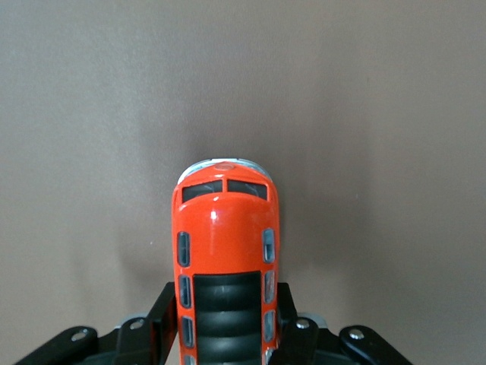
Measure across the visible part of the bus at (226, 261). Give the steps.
Real size ≈ 4.3 cm
Opposite edges: (173, 261), (278, 261)
Size in pixels = 278 - 173 = 105 px
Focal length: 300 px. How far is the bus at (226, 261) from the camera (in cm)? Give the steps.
Distance from the camera = focal length × real size / size in pixels = 300 × 4.3 / 105 = 12.3 cm
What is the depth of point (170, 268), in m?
0.164
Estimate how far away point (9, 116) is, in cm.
14.5
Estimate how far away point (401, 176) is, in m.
0.173
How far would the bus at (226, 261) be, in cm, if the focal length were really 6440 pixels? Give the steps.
Distance from the camera = focal length × real size / size in pixels = 6440 × 4.3 / 105 = 263.7 cm
